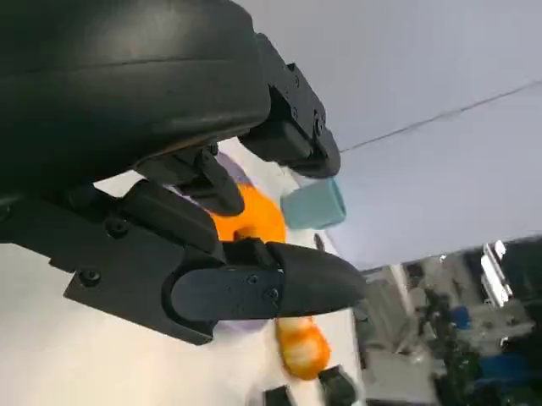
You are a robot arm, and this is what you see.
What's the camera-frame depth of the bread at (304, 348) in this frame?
roughly 0.387 metres
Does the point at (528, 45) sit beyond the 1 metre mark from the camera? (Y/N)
N
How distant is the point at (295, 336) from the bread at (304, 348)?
roughly 0.019 metres
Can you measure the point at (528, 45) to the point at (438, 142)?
roughly 0.185 metres
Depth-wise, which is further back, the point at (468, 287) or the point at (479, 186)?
the point at (468, 287)
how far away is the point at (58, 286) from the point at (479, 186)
roughly 0.694 metres
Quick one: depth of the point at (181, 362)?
roughly 0.266 metres
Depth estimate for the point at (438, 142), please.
roughly 0.600 metres
